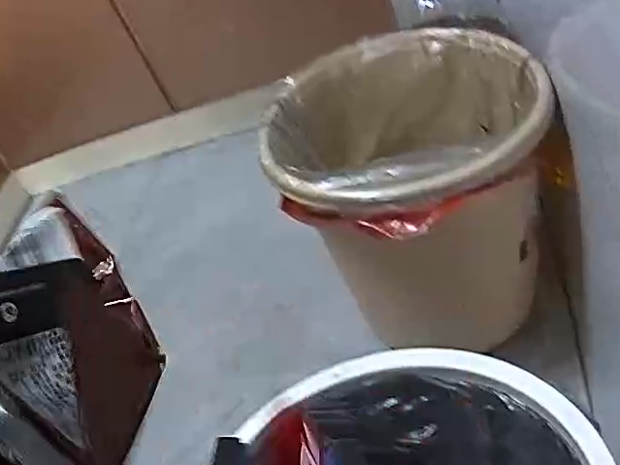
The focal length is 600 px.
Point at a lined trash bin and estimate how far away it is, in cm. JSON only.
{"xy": [397, 120], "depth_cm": 65.0}
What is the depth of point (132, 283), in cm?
94.8
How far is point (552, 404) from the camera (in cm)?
29.7
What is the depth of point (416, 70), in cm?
60.3
